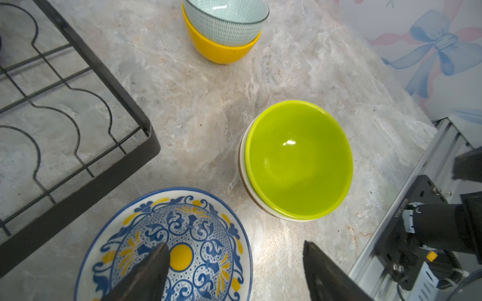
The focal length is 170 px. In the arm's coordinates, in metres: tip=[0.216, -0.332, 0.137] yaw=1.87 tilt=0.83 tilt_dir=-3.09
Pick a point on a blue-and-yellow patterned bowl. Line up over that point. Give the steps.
Blue-and-yellow patterned bowl: pixel (181, 216)
Going straight down, the gripper lands at: (218, 234)
Gap right in the picture ≈ -0.035 m
Gap up in the picture ≈ 0.015 m
Picture right, in the arm's axes = (cos(yaw), sin(yaw)) = (cos(1.87), sin(1.87)) = (-0.295, 0.956)
Picture up, in the arm's axes = (-sin(yaw), cos(yaw)) = (-0.956, -0.295)
Move = gap right × picture right + gap up × picture up = -0.035 × (-0.295, 0.956) + 0.015 × (-0.956, -0.295) = (-0.004, -0.038) m
Target = tip + move = (0.216, -0.332) + (-0.004, -0.038) = (0.212, -0.370) m
Distance to move = √((-0.004)² + (-0.038)²) = 0.038 m
Lined up to begin with (within 0.02 m)? 0.038 ≥ 0.02, so no
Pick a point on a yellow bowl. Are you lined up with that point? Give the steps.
Yellow bowl: pixel (221, 54)
Going straight down, the gripper lands at: (218, 234)
Gap right in the picture ≈ -0.002 m
Gap up in the picture ≈ 0.206 m
Picture right, in the arm's axes = (cos(yaw), sin(yaw)) = (cos(1.87), sin(1.87)) = (-0.295, 0.956)
Picture up, in the arm's axes = (-sin(yaw), cos(yaw)) = (-0.956, -0.295)
Move = gap right × picture right + gap up × picture up = -0.002 × (-0.295, 0.956) + 0.206 × (-0.956, -0.295) = (-0.196, -0.063) m
Target = tip + move = (0.216, -0.332) + (-0.196, -0.063) = (0.020, -0.395) m
Distance to move = √((-0.196)² + (-0.063)²) = 0.206 m
Lined up (within 0.02 m)? 0.206 ≥ 0.02, so no
